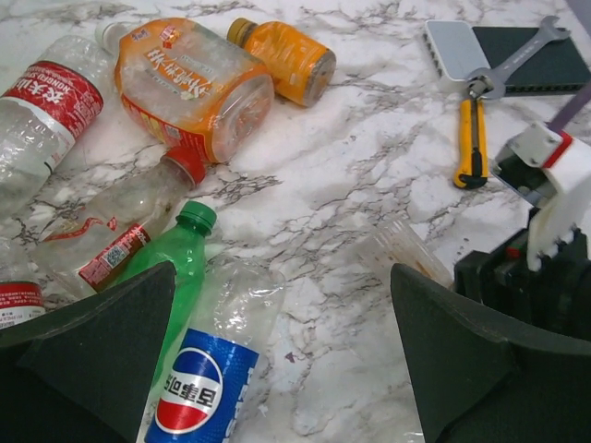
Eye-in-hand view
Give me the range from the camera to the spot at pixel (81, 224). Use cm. 27.4
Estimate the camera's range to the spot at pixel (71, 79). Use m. 0.313
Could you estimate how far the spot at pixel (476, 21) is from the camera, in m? 0.530
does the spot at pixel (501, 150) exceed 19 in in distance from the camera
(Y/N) N
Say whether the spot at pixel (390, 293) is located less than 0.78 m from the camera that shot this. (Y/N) Y
